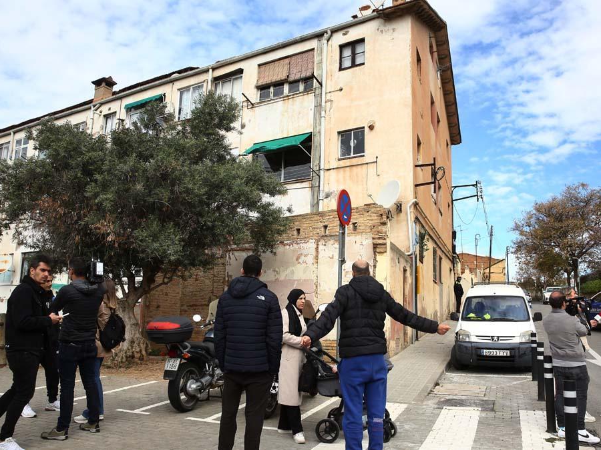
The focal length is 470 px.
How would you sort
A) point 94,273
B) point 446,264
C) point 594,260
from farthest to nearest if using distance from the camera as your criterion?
1. point 594,260
2. point 446,264
3. point 94,273

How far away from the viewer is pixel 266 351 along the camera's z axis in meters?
4.31

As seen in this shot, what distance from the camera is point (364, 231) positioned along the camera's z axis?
1271 cm

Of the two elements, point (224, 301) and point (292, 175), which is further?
point (292, 175)

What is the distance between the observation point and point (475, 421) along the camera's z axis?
6422 millimetres

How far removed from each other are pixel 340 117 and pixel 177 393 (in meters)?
12.8

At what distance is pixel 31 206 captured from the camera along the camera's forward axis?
38.7 ft

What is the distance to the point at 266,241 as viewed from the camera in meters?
13.1

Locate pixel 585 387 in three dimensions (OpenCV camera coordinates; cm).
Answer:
(351, 200, 560)

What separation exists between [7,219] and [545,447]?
41.4 feet

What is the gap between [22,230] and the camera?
13222 millimetres

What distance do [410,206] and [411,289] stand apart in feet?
8.97

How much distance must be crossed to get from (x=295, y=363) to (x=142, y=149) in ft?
25.9

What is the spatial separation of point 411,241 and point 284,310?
398 inches

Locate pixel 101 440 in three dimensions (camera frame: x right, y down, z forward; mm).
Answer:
(-2268, 2462, 5496)

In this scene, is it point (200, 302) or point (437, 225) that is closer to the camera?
point (200, 302)

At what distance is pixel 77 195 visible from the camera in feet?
38.1

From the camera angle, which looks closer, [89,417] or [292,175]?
[89,417]

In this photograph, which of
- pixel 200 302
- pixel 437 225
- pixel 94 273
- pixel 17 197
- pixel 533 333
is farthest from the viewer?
pixel 437 225

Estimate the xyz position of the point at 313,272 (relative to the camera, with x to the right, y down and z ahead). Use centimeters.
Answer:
(38, 133, 1321)

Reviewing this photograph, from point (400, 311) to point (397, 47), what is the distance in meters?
14.3

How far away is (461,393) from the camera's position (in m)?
8.38

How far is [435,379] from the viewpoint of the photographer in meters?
9.22
